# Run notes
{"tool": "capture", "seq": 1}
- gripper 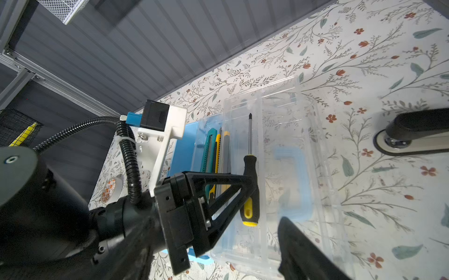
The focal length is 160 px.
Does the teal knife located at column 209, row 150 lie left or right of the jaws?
left
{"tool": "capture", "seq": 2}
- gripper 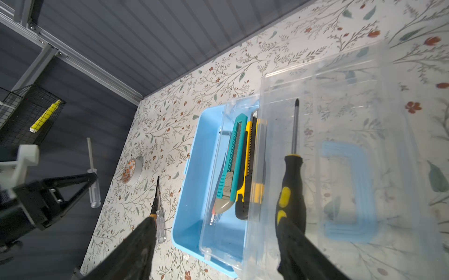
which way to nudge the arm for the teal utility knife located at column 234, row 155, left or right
right
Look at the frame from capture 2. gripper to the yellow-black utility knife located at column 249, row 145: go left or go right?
right
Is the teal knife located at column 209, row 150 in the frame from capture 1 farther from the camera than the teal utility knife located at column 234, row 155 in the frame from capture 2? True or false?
true
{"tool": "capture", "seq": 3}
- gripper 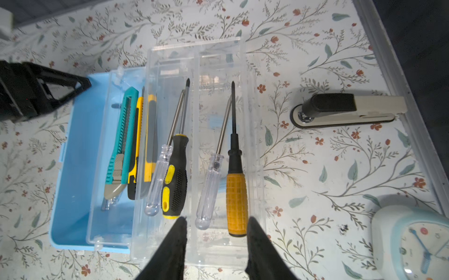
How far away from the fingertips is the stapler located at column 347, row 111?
247 mm
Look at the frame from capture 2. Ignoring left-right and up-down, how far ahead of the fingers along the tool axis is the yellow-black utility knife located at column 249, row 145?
154 mm
